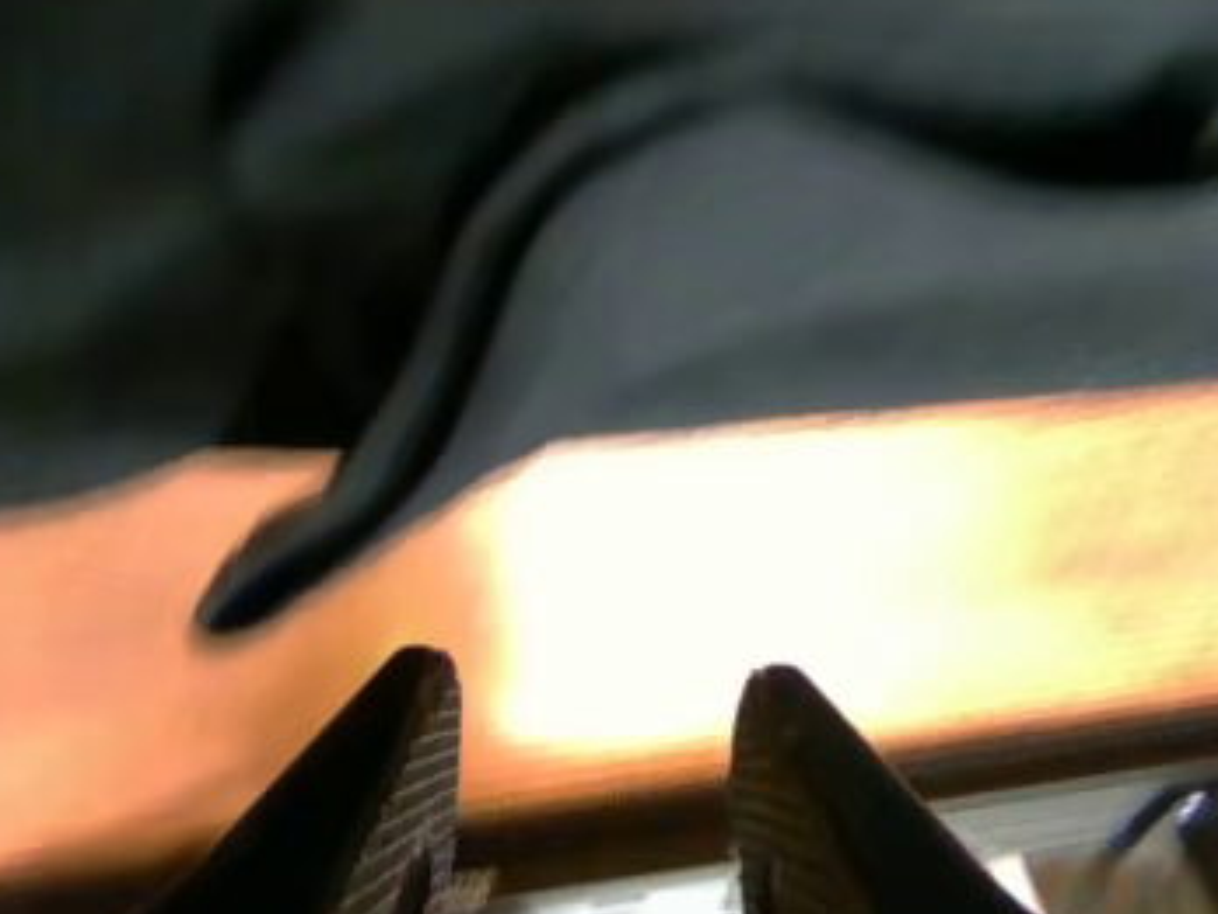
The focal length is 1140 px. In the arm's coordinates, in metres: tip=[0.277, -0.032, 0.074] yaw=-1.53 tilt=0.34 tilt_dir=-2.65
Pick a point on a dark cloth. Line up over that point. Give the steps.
Dark cloth: pixel (442, 71)
Where the gripper would land: (507, 121)
Error right in the image ≈ -0.009 m
Error up in the image ≈ 0.009 m
Image right, in the arm's axes = (cos(yaw), sin(yaw)) = (cos(-1.53), sin(-1.53)) = (0.041, -0.999)
Image up, in the arm's axes = (-sin(yaw), cos(yaw)) = (0.999, 0.041)
Move = error right * image right + error up * image up = -0.009 * (0.041, -0.999) + 0.009 * (0.999, 0.041) = (0.009, 0.009) m
New position = tip + move = (0.277, -0.032) + (0.009, 0.009) = (0.286, -0.023) m
Distance to move = sqrt(0.009^2 + 0.009^2) = 0.013 m
Lined up to begin with (within 0.02 m)? 0.013 < 0.02, so yes
